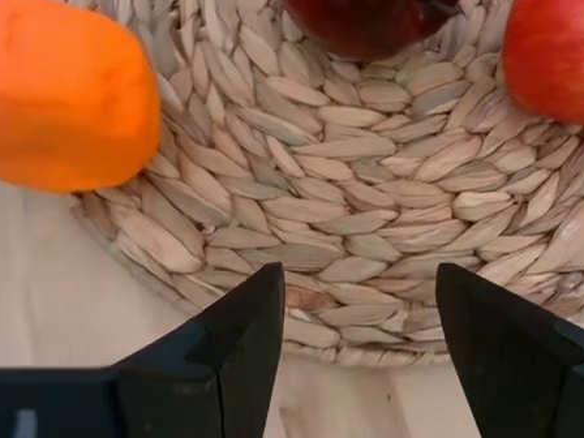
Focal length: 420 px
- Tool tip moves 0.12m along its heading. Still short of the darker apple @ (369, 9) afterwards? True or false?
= false
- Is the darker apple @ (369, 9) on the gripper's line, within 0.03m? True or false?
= false
